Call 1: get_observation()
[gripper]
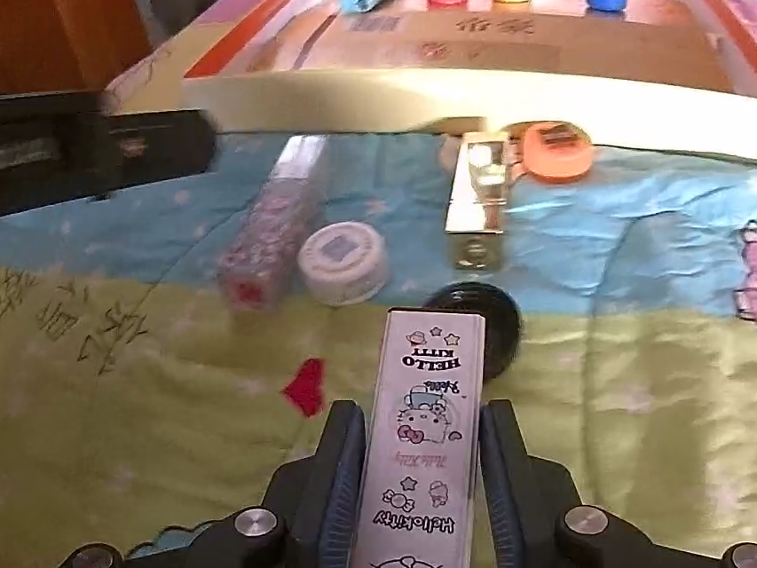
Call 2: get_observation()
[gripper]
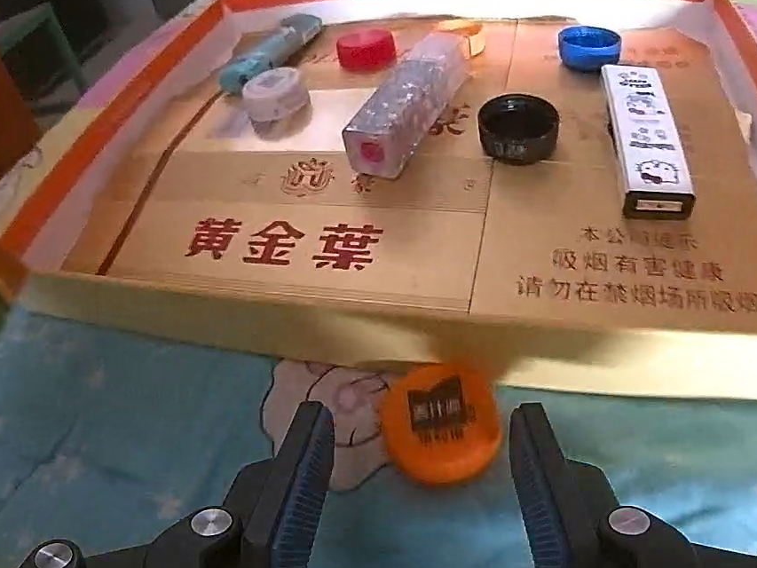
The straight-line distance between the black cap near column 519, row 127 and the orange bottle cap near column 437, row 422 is one hundred seventeen millimetres.
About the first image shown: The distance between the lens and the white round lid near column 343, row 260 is one hundred eighty-one millimetres.
